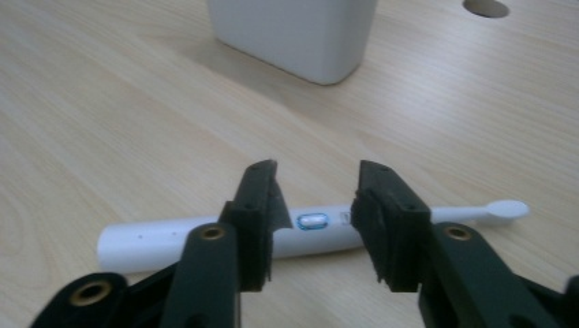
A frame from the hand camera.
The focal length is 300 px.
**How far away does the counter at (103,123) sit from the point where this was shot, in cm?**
22.5 centimeters

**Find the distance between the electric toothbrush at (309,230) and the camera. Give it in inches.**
6.0 inches

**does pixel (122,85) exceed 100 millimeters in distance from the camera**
Yes

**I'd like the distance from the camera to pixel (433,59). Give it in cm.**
27.1 centimeters

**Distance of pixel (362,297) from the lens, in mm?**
152 millimeters

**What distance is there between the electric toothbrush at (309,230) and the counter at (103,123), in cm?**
18.1 centimeters

